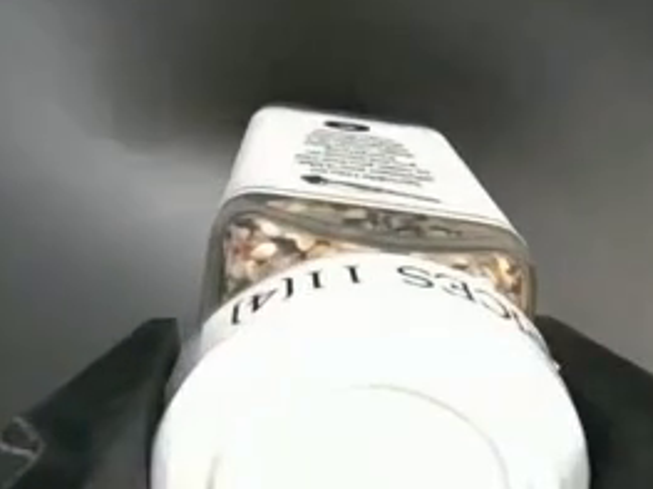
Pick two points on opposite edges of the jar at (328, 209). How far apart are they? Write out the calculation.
Real span ≈ 3.8 cm
Edges: (219, 211), (497, 208)
Span in pixels = sqrt((497 - 219)^2 + (211 - 208)^2) = 278 px
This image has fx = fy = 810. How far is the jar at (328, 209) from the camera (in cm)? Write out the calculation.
Depth = focal length * real span / span in pixels = 810 * 3.8 / 278 = 11.1 cm
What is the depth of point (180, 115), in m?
0.22
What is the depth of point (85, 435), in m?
0.07
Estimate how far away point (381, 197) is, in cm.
10.9
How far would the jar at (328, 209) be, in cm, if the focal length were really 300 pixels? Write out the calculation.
Depth = focal length * real span / span in pixels = 300 * 3.8 / 278 = 4.1 cm
